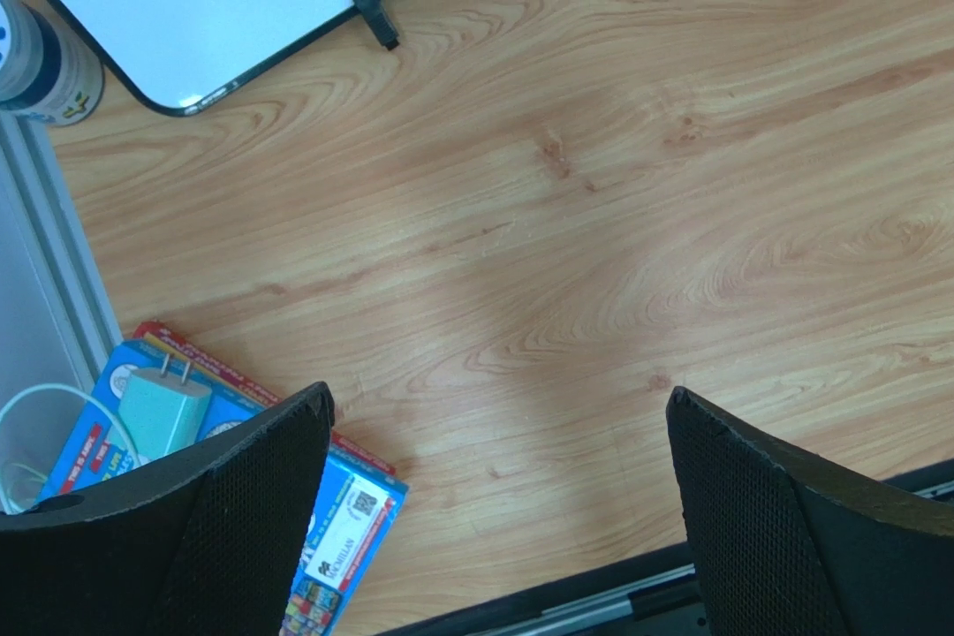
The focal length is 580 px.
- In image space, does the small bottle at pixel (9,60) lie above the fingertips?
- Yep.
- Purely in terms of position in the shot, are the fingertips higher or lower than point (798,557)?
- Higher.
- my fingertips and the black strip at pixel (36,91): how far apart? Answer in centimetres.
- Roughly 37.0 cm.
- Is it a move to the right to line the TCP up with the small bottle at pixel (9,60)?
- Nope.
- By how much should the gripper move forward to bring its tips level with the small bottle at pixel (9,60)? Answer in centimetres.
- Roughly 23.1 cm.
